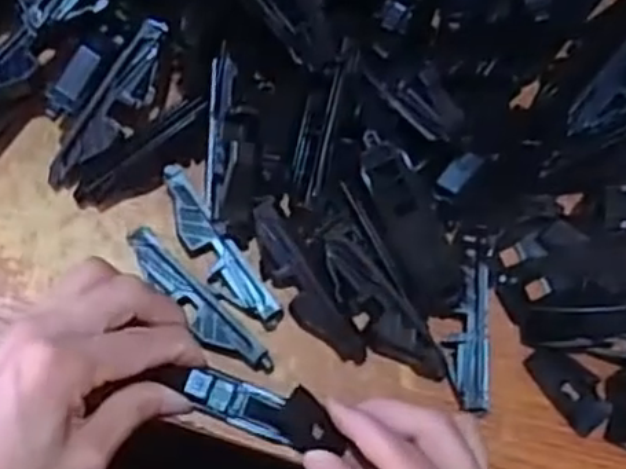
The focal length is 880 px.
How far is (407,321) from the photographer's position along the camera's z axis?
0.38 metres

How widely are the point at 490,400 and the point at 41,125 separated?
0.24 metres

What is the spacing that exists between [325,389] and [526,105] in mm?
167

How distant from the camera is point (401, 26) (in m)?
0.38

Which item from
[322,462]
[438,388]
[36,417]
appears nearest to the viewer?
[36,417]

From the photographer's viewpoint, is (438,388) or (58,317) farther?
(438,388)

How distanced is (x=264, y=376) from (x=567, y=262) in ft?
0.49

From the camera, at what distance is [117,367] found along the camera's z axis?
12.84 inches

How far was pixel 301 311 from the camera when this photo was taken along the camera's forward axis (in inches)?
15.14

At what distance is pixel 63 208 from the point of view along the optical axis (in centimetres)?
38.4

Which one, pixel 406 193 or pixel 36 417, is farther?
pixel 406 193

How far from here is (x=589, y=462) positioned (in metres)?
0.40

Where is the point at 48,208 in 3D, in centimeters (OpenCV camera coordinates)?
(-11.8, -1.2, 38.3)

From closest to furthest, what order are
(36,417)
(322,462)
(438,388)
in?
(36,417) → (322,462) → (438,388)

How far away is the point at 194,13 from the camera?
0.38m

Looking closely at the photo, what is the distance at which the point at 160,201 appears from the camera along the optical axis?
15.58 inches

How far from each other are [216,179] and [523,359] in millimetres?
162

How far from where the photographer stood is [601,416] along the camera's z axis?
0.41 meters

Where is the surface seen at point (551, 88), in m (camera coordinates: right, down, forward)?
(0.110, -0.068, 0.438)

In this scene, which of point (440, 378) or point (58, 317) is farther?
point (440, 378)

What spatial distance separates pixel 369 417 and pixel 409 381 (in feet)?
0.14

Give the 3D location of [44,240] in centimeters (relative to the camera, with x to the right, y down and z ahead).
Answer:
(-11.9, 0.2, 37.9)

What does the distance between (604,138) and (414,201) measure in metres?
0.10
